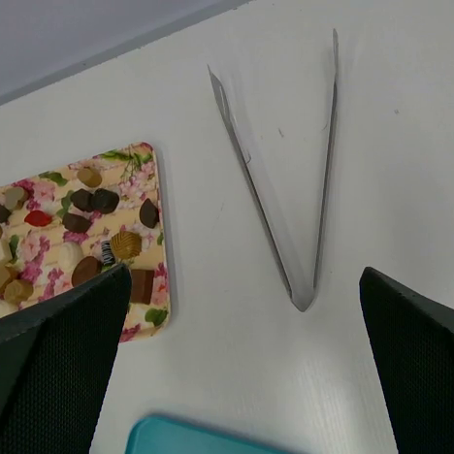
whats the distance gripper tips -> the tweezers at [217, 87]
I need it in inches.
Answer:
approx. 13.1 inches
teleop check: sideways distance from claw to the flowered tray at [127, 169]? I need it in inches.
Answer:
5.5 inches to the left
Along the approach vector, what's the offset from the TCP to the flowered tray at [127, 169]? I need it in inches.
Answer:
approx. 9.9 inches
